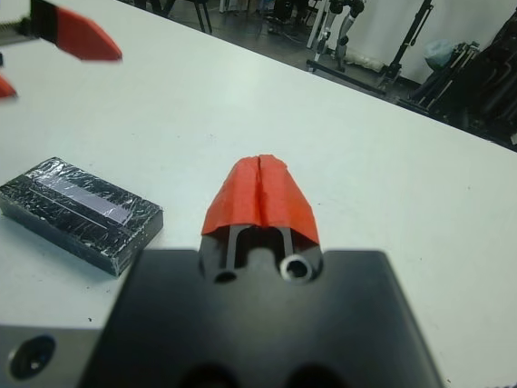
Lengthwise, the box comes in at around 11.5 centimetres.
The breadth of the box is about 6.1 centimetres.
The range from the camera to the box is 20.2 centimetres.
